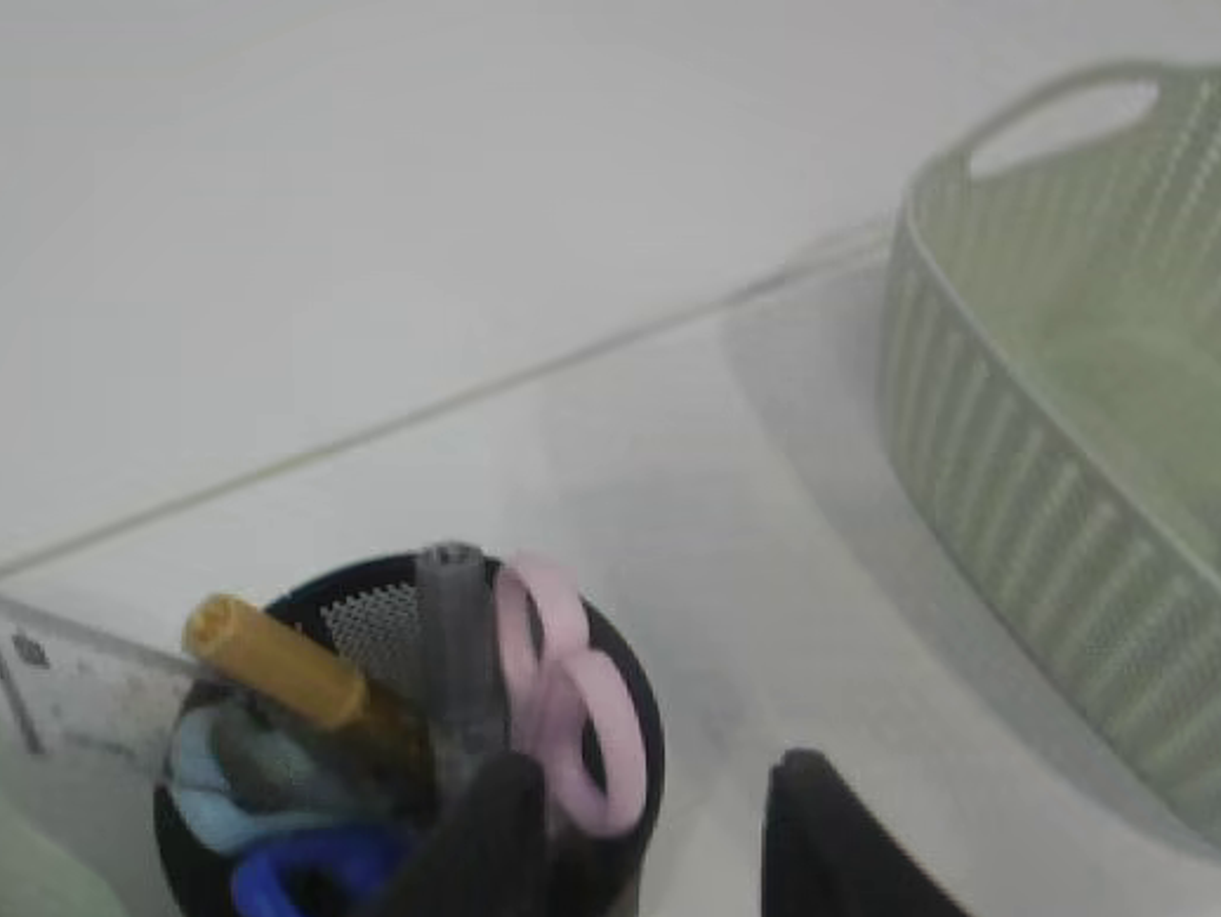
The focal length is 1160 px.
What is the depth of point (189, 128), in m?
0.442
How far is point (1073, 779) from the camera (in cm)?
30.5
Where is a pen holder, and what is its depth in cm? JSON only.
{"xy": [588, 906], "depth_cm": 18.4}
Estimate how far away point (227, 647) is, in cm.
18.6
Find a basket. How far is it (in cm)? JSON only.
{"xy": [1057, 472], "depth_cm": 26.1}
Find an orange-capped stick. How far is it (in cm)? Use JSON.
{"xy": [281, 675], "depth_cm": 19.4}
